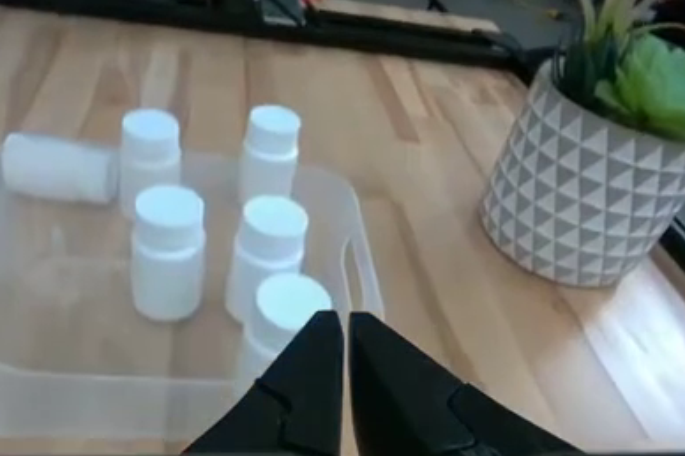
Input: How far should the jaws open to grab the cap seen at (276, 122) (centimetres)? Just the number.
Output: 3.3
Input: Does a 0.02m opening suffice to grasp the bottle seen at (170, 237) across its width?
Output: No
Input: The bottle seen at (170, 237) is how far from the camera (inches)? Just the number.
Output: 11.5
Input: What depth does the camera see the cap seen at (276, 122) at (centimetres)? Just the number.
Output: 39.3
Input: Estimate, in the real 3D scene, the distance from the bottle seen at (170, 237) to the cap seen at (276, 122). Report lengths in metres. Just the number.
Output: 0.138
